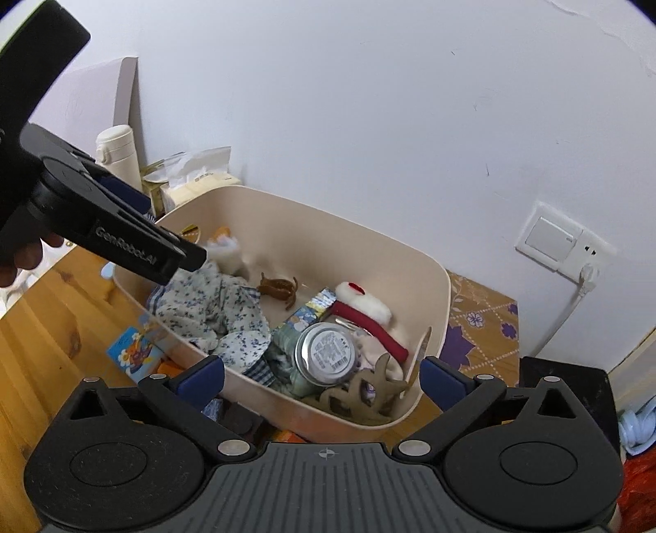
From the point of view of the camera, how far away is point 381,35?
286 mm

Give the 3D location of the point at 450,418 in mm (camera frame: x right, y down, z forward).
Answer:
(31, 34, 67)

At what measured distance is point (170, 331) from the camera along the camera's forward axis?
0.651ft

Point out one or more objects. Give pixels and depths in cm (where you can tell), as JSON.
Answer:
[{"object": "bin", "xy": [369, 254], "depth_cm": 33.2}, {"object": "wooden table", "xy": [49, 328]}, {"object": "picture card", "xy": [135, 349], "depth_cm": 27.8}]

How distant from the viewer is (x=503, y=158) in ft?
1.078

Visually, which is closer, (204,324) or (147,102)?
(204,324)

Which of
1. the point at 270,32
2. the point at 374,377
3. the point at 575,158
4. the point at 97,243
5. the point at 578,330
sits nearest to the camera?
the point at 97,243

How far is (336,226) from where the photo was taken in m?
0.331

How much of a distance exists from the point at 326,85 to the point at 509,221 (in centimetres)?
32.2

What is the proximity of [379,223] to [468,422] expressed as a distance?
1.406 ft

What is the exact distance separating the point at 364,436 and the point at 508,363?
0.920ft

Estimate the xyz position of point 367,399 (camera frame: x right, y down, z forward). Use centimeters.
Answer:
(3.1, 9.1, 23.0)

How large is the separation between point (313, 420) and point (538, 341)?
1.609 ft

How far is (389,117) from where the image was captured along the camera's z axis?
359 millimetres

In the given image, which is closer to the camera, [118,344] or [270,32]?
[118,344]

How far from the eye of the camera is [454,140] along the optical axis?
0.344 m

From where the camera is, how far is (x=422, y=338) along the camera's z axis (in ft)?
0.939

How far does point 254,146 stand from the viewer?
18.19 inches
